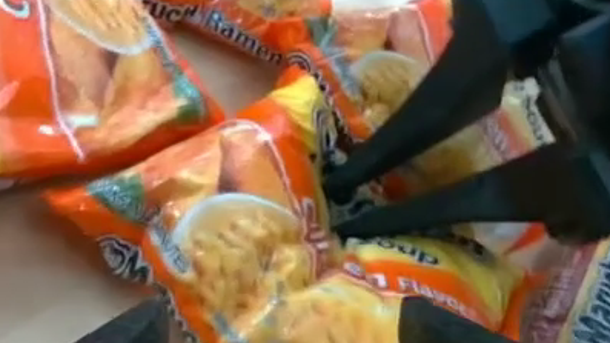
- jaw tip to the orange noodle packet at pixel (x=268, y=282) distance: 1.2 inches
